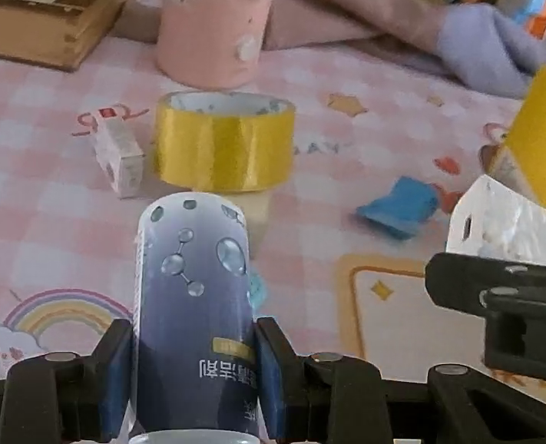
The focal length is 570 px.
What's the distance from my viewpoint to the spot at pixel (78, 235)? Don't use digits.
Thirty centimetres
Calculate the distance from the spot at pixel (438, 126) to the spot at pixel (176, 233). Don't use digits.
Forty centimetres
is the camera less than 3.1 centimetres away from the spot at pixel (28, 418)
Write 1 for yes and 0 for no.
0
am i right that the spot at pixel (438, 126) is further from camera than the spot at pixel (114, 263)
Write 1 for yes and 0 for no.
1
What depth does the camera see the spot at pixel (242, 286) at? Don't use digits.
Fourteen centimetres
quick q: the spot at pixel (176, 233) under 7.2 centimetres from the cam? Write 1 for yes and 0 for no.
0
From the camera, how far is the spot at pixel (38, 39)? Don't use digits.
Forty centimetres
